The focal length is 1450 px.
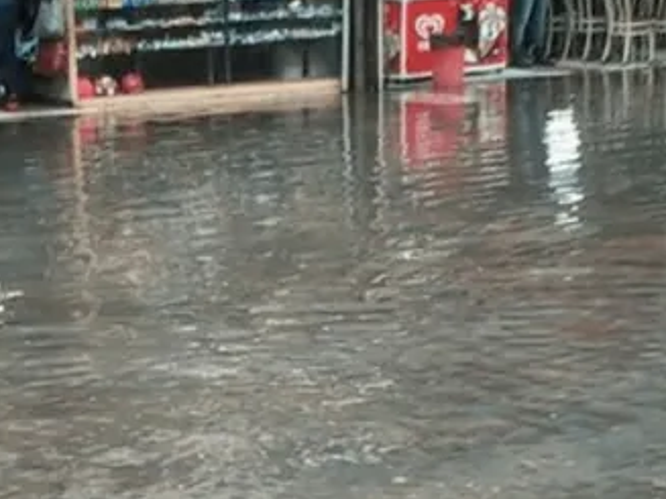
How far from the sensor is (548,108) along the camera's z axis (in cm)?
1192

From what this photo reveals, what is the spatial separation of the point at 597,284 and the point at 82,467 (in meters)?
2.79

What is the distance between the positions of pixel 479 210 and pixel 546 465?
11.9 feet

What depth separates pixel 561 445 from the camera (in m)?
4.46

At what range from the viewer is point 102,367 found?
5233 millimetres

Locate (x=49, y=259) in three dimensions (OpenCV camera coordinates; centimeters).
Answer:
(-135, 5, 686)

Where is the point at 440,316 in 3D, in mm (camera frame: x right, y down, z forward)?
(430, 268, 5837)

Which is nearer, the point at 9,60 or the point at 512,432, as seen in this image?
the point at 512,432

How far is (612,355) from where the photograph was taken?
5.34m

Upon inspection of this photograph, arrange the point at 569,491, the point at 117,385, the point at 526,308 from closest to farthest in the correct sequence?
the point at 569,491 < the point at 117,385 < the point at 526,308

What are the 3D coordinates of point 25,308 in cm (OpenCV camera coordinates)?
(-129, 25, 600)

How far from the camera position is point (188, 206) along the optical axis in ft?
26.7

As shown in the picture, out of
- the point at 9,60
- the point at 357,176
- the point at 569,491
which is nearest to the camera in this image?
the point at 569,491

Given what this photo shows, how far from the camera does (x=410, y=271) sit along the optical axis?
21.5ft

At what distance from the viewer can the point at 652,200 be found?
804cm

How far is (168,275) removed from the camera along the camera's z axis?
6.55 metres

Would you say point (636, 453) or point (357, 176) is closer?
point (636, 453)

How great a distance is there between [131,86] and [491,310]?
7.49m

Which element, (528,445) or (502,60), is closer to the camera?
(528,445)

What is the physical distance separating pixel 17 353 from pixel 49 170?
413cm

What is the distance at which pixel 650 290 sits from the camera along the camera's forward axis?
619 cm

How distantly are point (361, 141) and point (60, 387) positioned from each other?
5598 mm

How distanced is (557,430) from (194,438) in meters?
1.13
